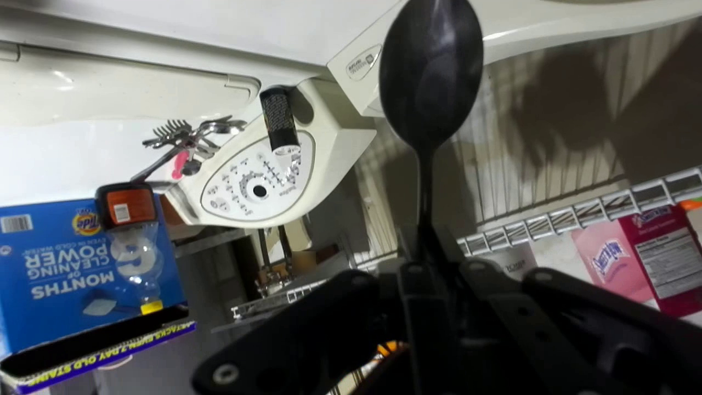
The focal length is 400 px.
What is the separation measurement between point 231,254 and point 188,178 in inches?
24.80

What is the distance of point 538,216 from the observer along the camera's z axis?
42.1 cm

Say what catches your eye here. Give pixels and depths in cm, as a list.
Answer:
- spoon [432,71]: 16.1 cm

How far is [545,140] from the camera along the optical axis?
0.72 metres

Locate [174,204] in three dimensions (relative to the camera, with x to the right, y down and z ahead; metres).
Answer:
(-0.396, 0.009, 0.890)

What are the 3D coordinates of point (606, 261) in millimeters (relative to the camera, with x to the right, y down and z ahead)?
(310, 75, 495)

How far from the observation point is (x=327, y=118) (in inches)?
23.32

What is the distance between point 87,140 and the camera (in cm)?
55.2

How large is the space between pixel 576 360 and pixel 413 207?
0.86 m

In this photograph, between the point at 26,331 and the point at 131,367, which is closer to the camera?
the point at 26,331

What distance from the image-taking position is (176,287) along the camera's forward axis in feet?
2.69

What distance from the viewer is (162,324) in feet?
2.57

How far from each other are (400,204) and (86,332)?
66.8 centimetres

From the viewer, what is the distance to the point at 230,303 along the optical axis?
52.63 inches

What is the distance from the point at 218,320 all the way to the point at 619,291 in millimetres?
1131

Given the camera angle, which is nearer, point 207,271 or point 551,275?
point 551,275

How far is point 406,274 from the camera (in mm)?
124

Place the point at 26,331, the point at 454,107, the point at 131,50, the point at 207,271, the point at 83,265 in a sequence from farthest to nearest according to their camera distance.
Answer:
the point at 207,271
the point at 83,265
the point at 26,331
the point at 131,50
the point at 454,107
